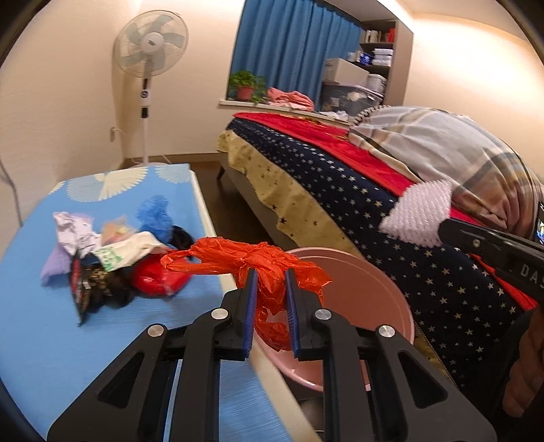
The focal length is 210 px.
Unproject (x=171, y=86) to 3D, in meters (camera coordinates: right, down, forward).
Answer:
(-0.700, -0.941, 1.111)

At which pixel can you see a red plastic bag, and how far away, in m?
(272, 269), 0.135 m

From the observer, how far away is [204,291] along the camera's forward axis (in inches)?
9.38

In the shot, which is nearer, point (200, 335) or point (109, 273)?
point (200, 335)

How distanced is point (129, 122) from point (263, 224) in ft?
4.17

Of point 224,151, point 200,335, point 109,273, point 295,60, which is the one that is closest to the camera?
point 200,335

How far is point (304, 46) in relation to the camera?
177.2 cm

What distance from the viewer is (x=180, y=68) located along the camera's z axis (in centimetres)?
105.9

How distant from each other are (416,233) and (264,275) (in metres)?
0.12

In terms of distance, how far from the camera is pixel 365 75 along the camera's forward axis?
6.387ft

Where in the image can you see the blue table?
(51,337)

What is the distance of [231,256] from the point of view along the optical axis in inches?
5.99

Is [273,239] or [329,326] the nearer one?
[329,326]

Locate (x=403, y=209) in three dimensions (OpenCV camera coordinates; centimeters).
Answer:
(11.8, -1.2, 16.4)

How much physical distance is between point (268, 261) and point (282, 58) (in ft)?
8.16

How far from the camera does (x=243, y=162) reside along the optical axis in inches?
32.73

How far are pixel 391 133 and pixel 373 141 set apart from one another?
0.07 metres

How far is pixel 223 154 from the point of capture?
115.1 cm

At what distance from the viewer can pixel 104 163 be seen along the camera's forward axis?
0.84 metres
